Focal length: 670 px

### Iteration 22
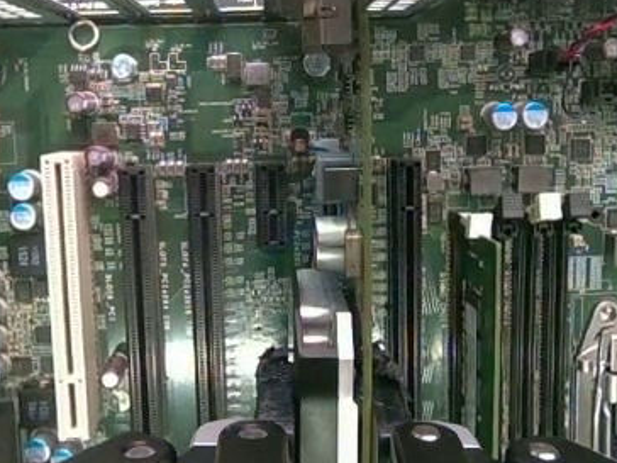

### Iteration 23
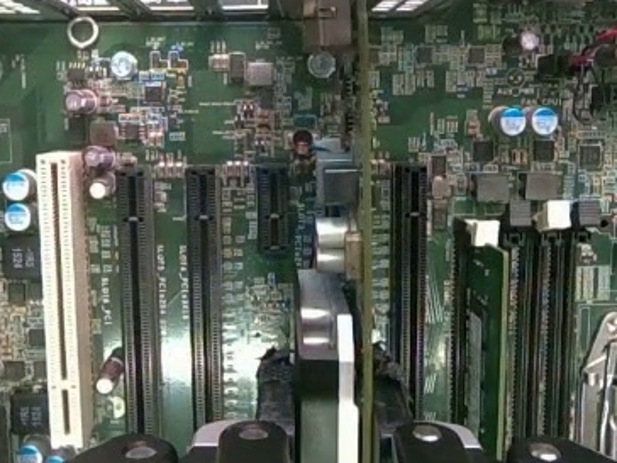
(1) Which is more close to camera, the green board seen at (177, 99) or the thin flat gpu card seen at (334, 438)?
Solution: the thin flat gpu card
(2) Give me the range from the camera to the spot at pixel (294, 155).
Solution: about 199 millimetres
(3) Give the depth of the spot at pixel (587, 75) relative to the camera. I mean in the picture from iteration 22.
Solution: about 200 millimetres
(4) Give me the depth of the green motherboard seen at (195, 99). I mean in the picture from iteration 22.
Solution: about 200 millimetres
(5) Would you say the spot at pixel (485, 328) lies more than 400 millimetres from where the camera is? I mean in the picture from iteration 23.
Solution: nope
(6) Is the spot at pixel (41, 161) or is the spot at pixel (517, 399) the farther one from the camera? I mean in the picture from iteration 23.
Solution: the spot at pixel (517, 399)
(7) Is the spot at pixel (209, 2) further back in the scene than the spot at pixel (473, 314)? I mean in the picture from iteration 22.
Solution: nope
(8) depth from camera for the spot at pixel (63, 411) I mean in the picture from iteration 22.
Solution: about 201 millimetres
